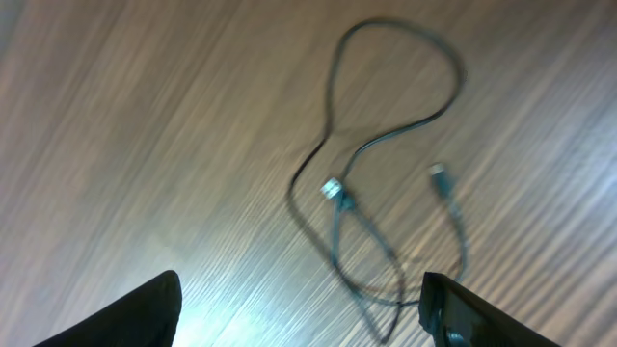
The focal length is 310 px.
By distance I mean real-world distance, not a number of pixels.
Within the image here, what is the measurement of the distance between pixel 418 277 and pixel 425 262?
0.014 metres

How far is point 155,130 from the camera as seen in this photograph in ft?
1.067

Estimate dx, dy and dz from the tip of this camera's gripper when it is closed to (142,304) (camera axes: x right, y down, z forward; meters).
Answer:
(-0.038, -0.004, -0.023)

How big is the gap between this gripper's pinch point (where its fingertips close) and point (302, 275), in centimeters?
20.0

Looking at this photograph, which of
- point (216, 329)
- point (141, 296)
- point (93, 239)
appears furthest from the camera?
point (93, 239)

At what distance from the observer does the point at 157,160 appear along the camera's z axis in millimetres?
325

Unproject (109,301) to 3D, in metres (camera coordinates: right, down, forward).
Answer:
(-0.221, 0.145, 0.348)

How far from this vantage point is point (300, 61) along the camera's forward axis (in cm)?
28.0

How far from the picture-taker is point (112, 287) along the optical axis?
347 millimetres

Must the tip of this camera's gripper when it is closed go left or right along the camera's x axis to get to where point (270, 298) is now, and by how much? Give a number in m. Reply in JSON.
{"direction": "left", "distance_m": 0.033}

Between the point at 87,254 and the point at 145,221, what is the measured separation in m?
0.093

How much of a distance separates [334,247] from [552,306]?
0.562 ft

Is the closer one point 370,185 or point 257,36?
point 370,185

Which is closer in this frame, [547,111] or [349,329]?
[547,111]

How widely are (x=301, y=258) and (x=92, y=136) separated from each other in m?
0.272

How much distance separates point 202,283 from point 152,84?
21.2 centimetres

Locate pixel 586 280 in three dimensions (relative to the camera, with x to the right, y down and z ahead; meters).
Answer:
(0.207, 0.079, 0.228)

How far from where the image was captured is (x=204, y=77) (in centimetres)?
30.7

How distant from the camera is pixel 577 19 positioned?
0.733 ft

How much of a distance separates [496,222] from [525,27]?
14.9 cm

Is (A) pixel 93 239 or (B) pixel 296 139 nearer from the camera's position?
(B) pixel 296 139

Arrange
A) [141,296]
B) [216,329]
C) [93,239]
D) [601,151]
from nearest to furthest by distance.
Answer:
[141,296] → [601,151] → [216,329] → [93,239]

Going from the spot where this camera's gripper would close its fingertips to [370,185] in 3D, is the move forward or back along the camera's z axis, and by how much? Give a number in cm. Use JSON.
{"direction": "forward", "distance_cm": 17.2}

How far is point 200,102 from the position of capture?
309 mm

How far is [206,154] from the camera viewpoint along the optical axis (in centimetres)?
30.9

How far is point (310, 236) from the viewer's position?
0.928 feet

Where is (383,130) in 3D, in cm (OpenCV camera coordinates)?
(6.5, -3.5, 26.3)
